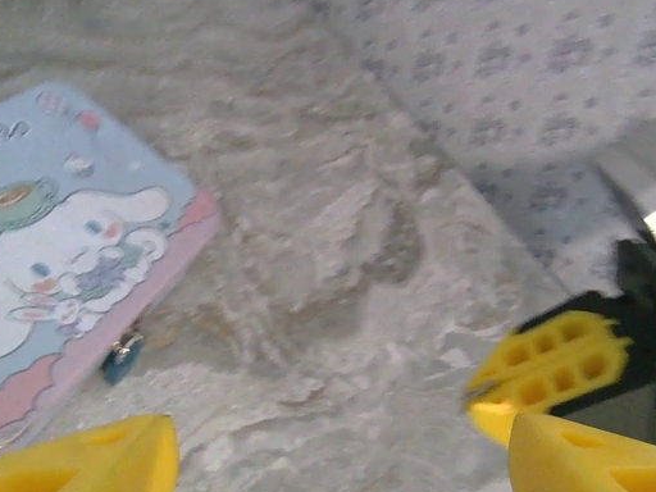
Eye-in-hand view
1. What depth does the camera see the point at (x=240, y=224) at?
The camera is 40.6 centimeters from the point at (x=240, y=224).
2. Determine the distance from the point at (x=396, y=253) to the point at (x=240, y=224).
I get 16.1 centimeters.
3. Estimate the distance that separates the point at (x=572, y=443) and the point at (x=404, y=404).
33.3 centimeters or so.
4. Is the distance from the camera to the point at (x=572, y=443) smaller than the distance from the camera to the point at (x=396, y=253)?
yes
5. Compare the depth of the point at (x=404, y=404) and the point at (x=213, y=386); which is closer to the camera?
Closer: the point at (x=213, y=386)
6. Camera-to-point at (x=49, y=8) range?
It's about 40.9 centimeters away.
